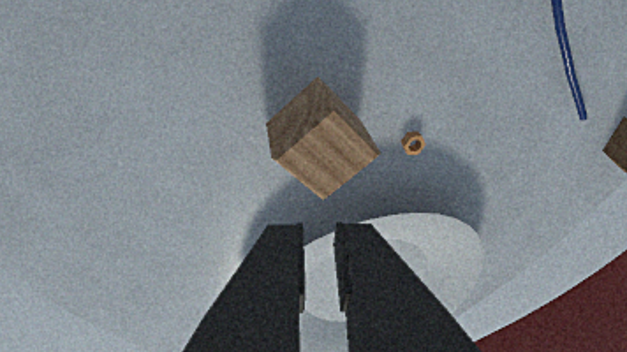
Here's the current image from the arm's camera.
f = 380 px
Verify: the nut seen at 414,146 has smaller depth from the camera than the cube seen at 319,139.
No.

Compared to point 205,87, how much farther from the lens is point 92,273?
0.051 meters.

Estimate the camera's range to point 508,340.
0.503 meters.

how far is it the cube seen at 319,139 to point 90,32
0.095 meters.

Which is closer: point 208,291, point 90,32?
Point 90,32.

How far from the camera would you say point 46,266 is?
0.183 meters.

How far does the camera sit from point 168,7?
0.119 meters.

Give me the direct distance from the nut seen at 414,146 to point 46,266.
0.216 meters.

